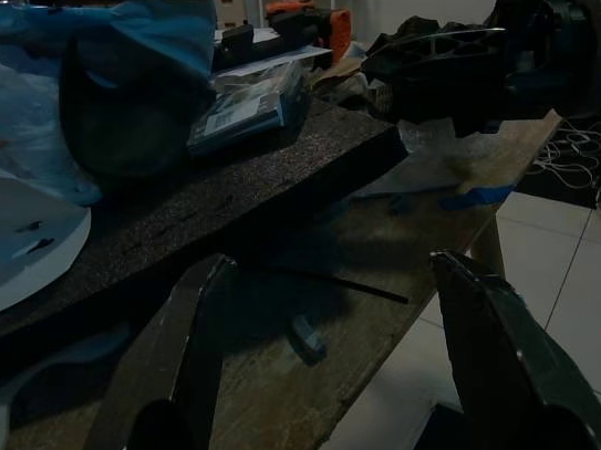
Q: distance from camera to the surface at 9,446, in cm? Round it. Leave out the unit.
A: 20
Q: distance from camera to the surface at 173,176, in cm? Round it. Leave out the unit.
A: 31
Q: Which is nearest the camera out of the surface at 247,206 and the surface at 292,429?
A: surface at 292,429
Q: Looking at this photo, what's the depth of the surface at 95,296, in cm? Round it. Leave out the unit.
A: 23
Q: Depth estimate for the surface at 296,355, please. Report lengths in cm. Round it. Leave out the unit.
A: 23
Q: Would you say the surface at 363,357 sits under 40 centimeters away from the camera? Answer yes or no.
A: Yes
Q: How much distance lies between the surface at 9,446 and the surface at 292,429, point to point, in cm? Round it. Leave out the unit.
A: 12
